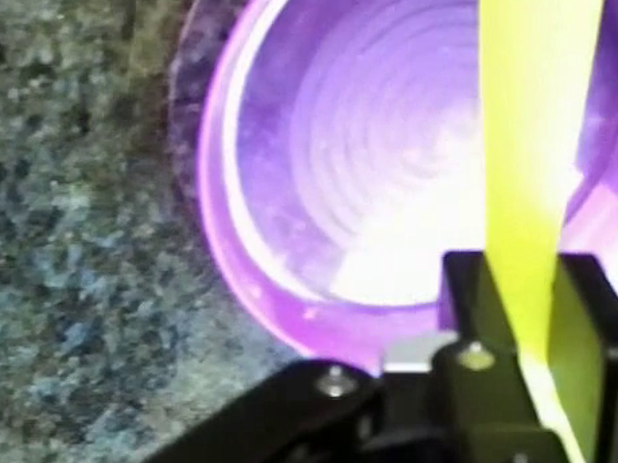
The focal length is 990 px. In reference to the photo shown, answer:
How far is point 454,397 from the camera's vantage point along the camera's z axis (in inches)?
4.67

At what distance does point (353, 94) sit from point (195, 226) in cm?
7.1

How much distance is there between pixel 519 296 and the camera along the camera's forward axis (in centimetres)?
15.7

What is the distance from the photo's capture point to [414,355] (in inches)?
5.45

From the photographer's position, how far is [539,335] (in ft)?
0.523

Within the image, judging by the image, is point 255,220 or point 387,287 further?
point 387,287

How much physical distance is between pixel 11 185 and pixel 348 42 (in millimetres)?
117

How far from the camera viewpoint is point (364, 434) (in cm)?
11.7

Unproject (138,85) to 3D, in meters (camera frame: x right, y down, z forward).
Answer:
(-0.054, -0.046, 0.312)

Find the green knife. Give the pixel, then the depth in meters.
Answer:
(541, 14), 0.143 meters

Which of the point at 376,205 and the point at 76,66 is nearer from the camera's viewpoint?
the point at 76,66

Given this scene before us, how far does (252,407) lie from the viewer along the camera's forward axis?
0.382ft

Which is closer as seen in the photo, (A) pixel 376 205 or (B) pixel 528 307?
(B) pixel 528 307

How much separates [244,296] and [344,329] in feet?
0.169

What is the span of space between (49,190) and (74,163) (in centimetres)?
1.2

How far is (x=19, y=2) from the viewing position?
0.289 m

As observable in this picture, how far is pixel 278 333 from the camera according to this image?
13.60 inches

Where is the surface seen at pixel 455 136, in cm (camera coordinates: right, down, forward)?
(5.3, -3.5, 35.7)
